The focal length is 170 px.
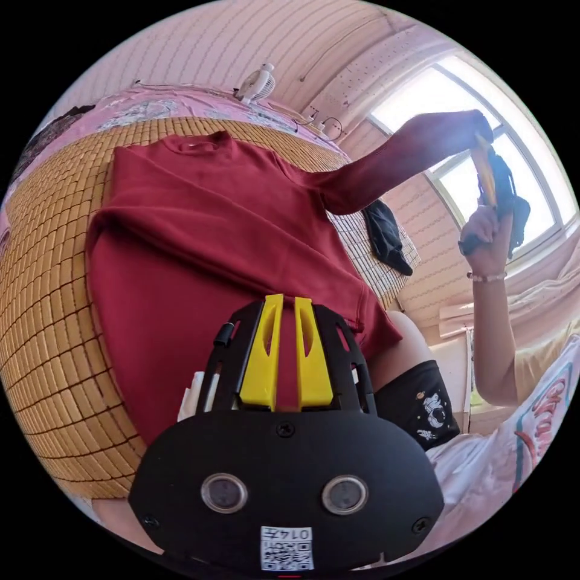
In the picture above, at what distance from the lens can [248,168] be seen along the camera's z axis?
0.321 metres

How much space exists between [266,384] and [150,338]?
166 millimetres

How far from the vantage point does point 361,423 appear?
4.6 centimetres

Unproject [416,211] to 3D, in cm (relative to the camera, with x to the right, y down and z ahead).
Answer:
(103.0, -70.3, 109.9)

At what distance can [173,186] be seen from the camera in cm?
20.4

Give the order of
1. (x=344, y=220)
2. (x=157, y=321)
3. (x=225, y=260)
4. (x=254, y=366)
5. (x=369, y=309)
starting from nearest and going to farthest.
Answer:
(x=254, y=366) → (x=157, y=321) → (x=225, y=260) → (x=369, y=309) → (x=344, y=220)

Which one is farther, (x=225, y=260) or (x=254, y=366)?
(x=225, y=260)

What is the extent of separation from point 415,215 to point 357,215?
1.069 metres

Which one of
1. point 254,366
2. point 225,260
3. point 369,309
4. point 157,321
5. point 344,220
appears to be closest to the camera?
point 254,366

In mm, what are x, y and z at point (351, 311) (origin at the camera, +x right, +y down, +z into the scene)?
(106, 29, 297)

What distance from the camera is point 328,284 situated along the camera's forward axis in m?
0.285

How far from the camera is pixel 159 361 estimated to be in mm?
142

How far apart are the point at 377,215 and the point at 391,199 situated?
987mm

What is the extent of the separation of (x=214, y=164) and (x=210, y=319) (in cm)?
32.8

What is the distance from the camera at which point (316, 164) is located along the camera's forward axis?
1.822ft

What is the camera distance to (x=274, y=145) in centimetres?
46.2

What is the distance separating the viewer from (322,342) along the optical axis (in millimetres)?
86

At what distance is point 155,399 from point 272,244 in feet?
0.822

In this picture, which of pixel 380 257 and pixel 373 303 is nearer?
pixel 373 303

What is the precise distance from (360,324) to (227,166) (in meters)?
0.427

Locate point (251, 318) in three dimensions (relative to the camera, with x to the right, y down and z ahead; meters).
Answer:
(-0.024, 0.013, 0.097)

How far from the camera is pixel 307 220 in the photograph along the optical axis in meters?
0.338

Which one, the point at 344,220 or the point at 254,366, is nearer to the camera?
the point at 254,366
